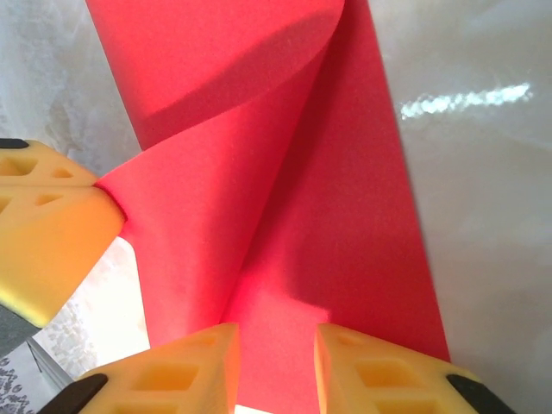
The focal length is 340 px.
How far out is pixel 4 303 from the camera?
0.256 ft

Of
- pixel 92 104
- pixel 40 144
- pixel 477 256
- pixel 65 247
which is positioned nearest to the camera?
pixel 477 256

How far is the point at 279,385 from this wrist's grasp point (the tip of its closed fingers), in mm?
31

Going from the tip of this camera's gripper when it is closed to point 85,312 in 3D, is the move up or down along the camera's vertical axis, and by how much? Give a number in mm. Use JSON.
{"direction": "down", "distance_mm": 44}

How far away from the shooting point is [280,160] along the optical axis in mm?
80

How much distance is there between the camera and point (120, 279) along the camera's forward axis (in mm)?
188

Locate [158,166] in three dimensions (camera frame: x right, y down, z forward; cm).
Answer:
(-3.0, -1.1, 8.7)

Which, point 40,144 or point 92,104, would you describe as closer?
point 40,144

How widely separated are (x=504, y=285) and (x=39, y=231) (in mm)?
103

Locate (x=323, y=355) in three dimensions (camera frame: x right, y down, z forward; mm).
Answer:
(11, 33, 77)

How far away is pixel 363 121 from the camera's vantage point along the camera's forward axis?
0.067m

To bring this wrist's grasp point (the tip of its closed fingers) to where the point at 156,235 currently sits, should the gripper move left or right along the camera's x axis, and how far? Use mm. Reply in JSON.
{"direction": "left", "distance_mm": 36}

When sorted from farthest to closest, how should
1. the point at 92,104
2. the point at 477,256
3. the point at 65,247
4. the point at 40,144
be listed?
the point at 92,104
the point at 40,144
the point at 65,247
the point at 477,256

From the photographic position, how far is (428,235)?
2.63 inches

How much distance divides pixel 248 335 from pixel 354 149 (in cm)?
7.5

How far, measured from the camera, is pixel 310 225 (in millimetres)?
83

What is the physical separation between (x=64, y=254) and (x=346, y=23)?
85 millimetres

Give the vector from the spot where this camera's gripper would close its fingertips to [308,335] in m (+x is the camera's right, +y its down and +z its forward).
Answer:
(0.009, 0.000, 0.003)

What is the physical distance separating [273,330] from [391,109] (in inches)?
2.91

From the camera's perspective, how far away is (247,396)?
128mm

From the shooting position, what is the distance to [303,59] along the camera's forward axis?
7.1 centimetres

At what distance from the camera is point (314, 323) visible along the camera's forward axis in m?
0.094

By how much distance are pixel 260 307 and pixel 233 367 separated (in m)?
0.026

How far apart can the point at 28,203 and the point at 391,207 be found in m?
0.090

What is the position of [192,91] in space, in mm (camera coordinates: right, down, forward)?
(-23, -33, 95)

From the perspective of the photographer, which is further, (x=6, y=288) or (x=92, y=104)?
(x=92, y=104)

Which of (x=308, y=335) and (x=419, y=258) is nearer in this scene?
(x=419, y=258)
